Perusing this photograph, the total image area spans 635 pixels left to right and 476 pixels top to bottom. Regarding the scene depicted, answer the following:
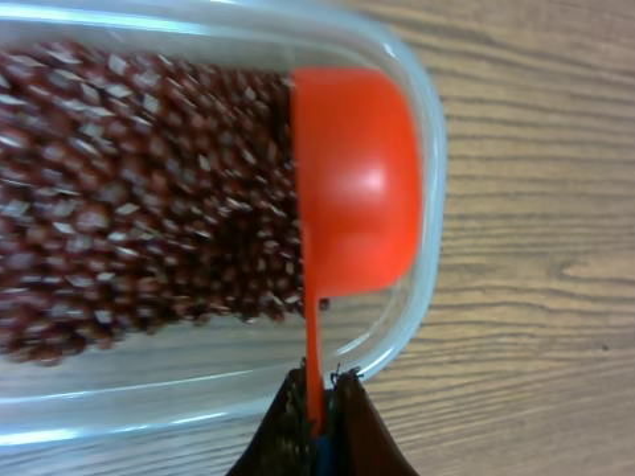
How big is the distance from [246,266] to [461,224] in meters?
0.12

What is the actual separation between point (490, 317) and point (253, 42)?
191mm

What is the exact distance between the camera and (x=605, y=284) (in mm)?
266

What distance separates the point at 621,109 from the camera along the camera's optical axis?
0.779 feet

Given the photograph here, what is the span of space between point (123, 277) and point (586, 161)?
24.5 cm

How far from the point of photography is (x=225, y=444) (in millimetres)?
214

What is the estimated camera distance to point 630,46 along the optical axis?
0.753 feet

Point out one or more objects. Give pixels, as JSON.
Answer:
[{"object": "red scoop", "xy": [357, 185]}, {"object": "clear tub", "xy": [429, 158]}]

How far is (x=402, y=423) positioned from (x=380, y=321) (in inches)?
2.67

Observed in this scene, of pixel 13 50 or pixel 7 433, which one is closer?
pixel 13 50

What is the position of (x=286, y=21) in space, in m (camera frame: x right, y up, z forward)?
(-0.012, 0.088, 0.174)

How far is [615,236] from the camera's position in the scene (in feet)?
0.85

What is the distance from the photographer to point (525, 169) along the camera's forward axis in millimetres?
228

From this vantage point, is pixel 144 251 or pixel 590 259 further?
pixel 590 259

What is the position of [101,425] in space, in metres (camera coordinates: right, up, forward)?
(-0.096, -0.083, 0.194)

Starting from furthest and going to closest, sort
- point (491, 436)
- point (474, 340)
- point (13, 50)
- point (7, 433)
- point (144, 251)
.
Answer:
1. point (491, 436)
2. point (474, 340)
3. point (7, 433)
4. point (144, 251)
5. point (13, 50)

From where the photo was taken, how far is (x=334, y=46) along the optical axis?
182mm

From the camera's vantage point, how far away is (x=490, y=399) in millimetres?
259
